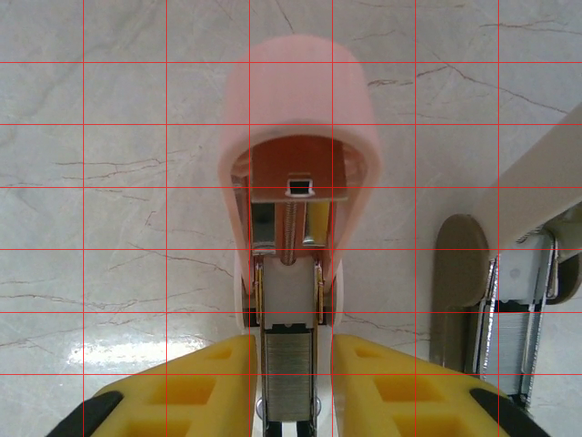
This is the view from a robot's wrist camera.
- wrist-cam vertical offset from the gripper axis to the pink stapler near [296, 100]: Up 2.6 inches.
